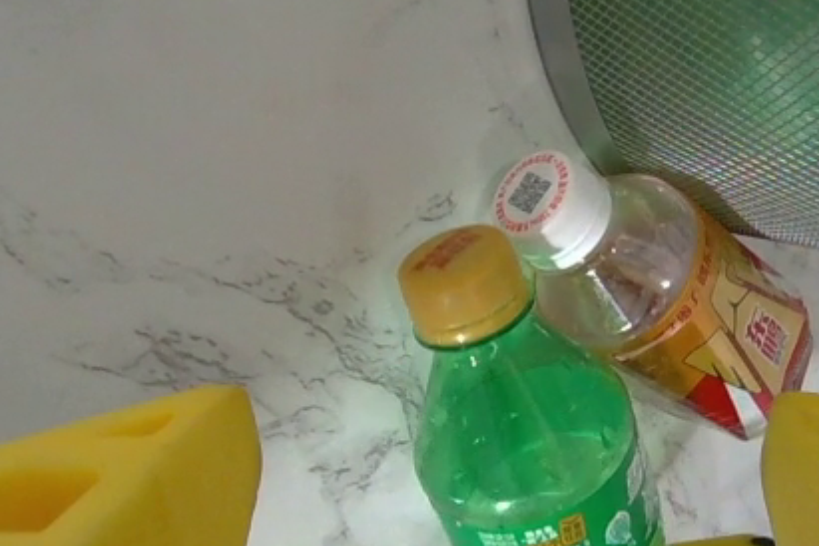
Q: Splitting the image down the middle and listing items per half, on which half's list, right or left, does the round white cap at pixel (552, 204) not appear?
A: left
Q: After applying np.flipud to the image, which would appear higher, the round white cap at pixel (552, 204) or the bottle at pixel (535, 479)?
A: the bottle
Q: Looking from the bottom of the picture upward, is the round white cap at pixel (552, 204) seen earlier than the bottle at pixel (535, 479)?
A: no
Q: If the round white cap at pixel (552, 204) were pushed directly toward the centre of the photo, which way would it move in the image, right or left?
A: left
